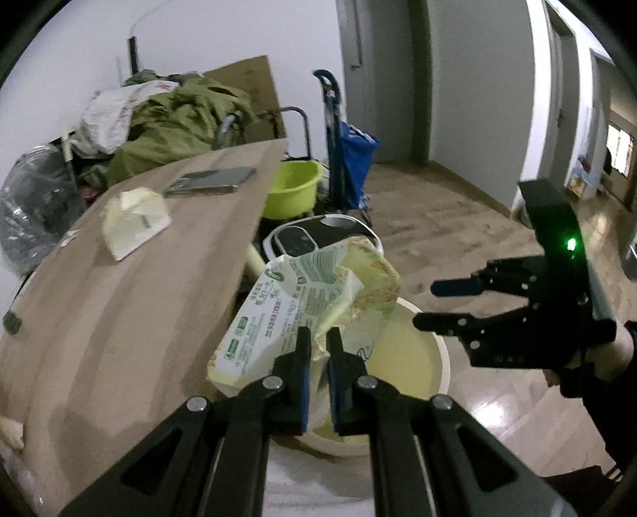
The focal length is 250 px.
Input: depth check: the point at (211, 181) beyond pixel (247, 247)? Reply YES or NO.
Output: YES
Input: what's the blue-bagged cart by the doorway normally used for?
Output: carrying shopping or other loads
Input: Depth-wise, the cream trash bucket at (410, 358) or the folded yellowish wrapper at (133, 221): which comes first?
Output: The folded yellowish wrapper
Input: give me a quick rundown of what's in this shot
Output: A black gripper holds a crumpled printed wrapper over a cream bucket beside a wooden table, with a second black gripper device at the right and a cluttered room and hallway behind.
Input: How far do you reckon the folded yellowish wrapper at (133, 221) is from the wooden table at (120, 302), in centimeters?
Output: About 10.7 cm
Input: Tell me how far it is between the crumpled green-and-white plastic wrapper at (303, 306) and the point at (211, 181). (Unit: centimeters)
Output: About 29.6 cm
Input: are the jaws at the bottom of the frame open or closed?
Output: mostly closed, gripping a wrapper
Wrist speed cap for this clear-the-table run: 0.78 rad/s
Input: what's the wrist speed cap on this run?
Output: The wrist speed cap is 0.78 rad/s.
